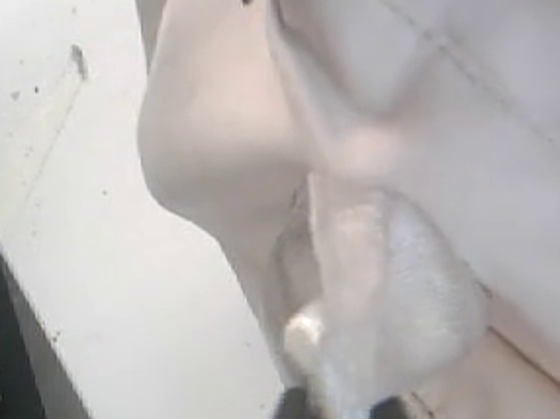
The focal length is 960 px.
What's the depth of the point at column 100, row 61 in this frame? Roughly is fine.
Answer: 0.42 m
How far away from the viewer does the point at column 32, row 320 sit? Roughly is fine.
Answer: 0.45 m
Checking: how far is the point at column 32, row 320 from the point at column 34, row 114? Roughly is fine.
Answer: 0.09 m
